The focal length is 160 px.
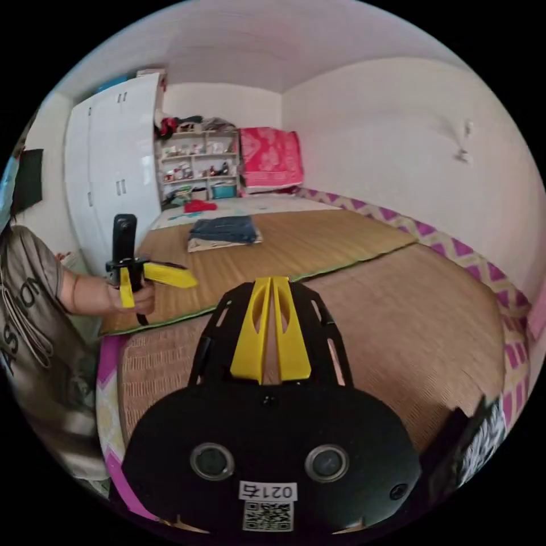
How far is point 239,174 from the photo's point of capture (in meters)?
2.157

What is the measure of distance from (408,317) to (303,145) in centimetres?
274.4

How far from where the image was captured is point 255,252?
2.384 feet

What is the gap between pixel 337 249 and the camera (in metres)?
0.805

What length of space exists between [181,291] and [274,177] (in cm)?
233.7

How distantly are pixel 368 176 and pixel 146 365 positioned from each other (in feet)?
7.314

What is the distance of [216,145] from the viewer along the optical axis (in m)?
1.884

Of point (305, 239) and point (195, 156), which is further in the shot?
point (195, 156)

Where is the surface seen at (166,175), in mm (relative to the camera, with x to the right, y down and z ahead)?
(-1660, -1569, 1805)

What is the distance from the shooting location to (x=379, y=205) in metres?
1.438

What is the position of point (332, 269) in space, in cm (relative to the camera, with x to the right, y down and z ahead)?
(23.1, -4.2, 64.7)

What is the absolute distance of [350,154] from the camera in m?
1.493

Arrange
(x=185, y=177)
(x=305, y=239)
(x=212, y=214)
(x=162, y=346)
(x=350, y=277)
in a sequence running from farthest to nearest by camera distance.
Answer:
(x=185, y=177), (x=212, y=214), (x=305, y=239), (x=350, y=277), (x=162, y=346)

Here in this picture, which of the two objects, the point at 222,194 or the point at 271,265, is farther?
the point at 222,194

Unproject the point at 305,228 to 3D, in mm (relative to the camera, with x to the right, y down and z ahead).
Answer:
(195, -341, 1054)

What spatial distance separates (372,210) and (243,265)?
64.90 inches

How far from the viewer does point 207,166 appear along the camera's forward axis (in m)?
2.015

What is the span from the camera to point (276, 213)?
1391mm

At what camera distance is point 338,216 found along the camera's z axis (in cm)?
141.1

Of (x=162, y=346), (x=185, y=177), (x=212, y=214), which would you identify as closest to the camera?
(x=162, y=346)

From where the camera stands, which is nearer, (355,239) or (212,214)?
(355,239)

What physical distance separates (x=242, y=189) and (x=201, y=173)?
2.327ft

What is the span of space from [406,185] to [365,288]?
4.776 ft
